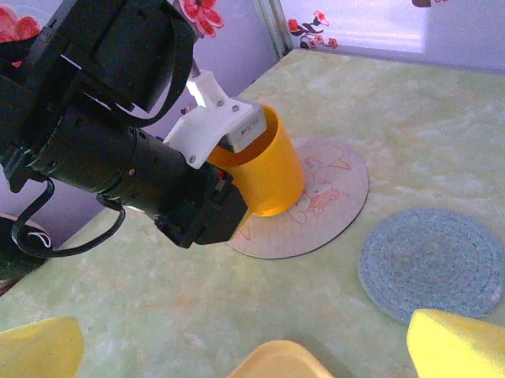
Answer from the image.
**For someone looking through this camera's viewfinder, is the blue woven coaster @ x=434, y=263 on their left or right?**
right

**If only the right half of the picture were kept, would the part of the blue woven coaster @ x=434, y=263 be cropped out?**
no

